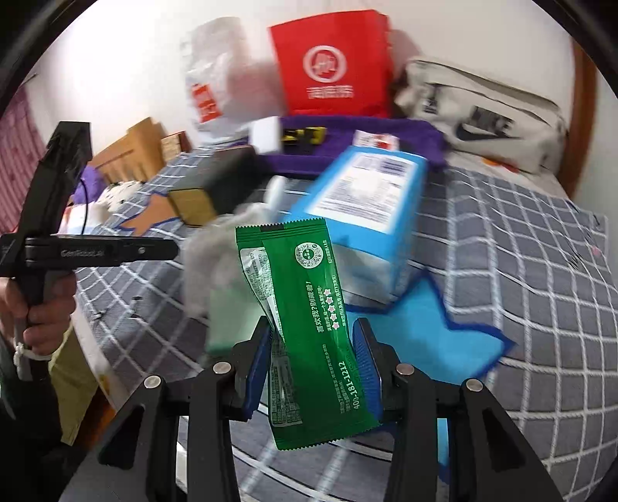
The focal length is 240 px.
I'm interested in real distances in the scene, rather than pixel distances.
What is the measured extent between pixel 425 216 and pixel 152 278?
325 mm

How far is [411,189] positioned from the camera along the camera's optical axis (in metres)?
0.184

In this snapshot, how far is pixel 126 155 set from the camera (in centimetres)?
86.3

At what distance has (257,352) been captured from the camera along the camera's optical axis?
0.086 metres

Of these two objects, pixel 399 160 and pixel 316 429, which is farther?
pixel 399 160

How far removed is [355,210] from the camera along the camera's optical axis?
172mm

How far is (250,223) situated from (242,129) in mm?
396

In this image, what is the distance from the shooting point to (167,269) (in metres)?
0.242

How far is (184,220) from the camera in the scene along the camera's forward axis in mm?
293

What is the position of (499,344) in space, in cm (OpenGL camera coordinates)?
(13.4, -5.9, -12.6)

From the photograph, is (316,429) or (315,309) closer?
(316,429)

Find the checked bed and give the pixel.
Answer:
[522, 270]

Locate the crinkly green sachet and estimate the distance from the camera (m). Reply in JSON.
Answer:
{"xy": [305, 317], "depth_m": 0.111}

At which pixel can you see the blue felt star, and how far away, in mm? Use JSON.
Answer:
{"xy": [433, 332], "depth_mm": 155}

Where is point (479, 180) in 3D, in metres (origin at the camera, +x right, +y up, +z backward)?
(0.248, 0.123, -0.277)

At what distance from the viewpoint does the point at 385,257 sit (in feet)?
0.476

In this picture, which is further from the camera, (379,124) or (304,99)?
(304,99)

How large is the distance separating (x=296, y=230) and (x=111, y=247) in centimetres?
12.6

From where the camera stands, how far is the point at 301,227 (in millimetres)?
134

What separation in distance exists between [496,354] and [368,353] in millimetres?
116
